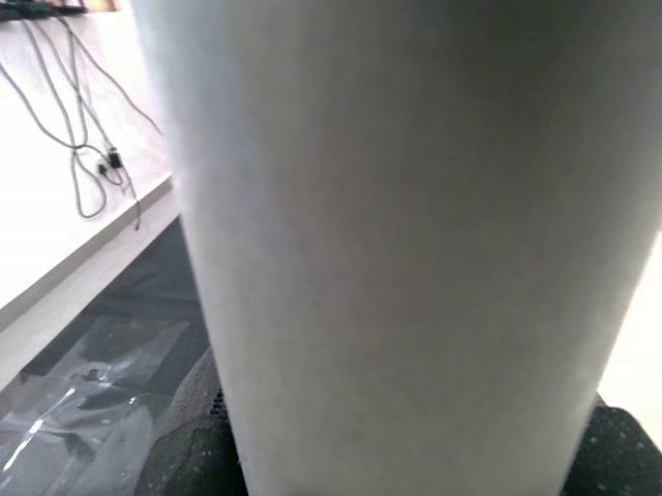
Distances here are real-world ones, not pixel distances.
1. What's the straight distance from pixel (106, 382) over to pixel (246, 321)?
Approx. 110.0 centimeters.
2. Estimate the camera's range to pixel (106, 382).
Approx. 98.9 centimeters.
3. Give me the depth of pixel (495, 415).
Approx. 6.0 centimeters.
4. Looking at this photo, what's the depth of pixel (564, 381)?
Approx. 6.1 centimeters.
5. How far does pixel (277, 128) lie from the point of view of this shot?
Approx. 5.0 centimeters.
